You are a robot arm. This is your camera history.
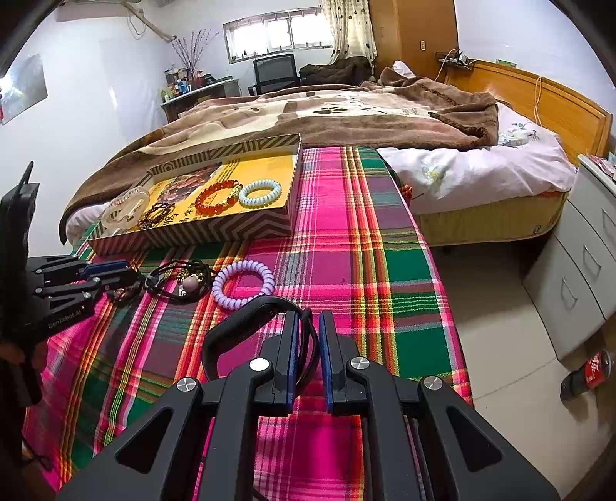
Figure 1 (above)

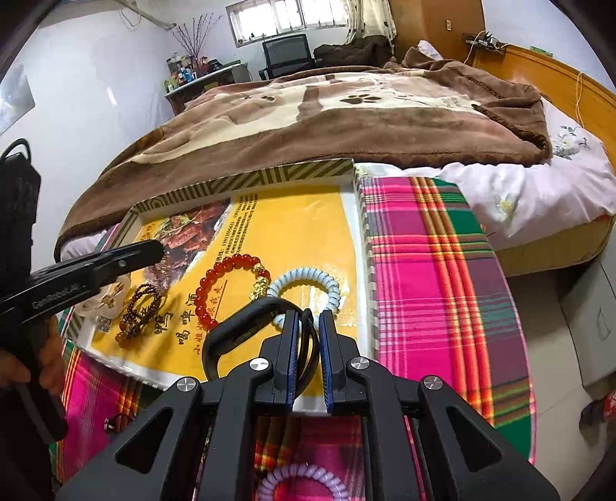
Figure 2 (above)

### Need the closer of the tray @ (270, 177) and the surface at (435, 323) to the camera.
the surface at (435, 323)

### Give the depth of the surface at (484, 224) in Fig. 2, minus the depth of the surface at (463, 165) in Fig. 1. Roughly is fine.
-14 centimeters

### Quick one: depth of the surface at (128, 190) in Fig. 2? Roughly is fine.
48 centimeters

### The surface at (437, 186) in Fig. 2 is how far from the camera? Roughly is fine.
23 centimeters

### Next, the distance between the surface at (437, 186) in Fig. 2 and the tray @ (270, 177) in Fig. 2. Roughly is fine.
19 centimeters

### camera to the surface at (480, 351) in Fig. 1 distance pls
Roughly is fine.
55 centimeters

